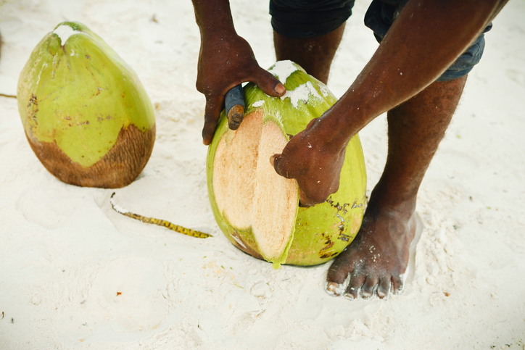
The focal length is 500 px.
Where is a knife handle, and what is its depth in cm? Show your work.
Pixel: (235, 106)
Edges: (233, 129), (236, 85)
Size in the image = √((236 − 233)² + (129 − 85)²) = 44 px
Actual size ≈ 5.7 cm
Distance = focal length × actual size ÷ size in the image = 500 × 5.7 ÷ 44 = 64.8 cm
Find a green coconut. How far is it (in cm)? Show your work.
Pixel: (273, 194)
Edges: (269, 69), (296, 264)
Size in the image = √((296 − 269)² + (264 − 69)²) = 197 px
Actual size ≈ 26.7 cm
Distance = focal length × actual size ÷ size in the image = 500 × 26.7 ÷ 197 = 67.8 cm
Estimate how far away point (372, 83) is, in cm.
53.3
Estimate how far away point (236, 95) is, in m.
0.670
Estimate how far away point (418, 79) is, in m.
0.518
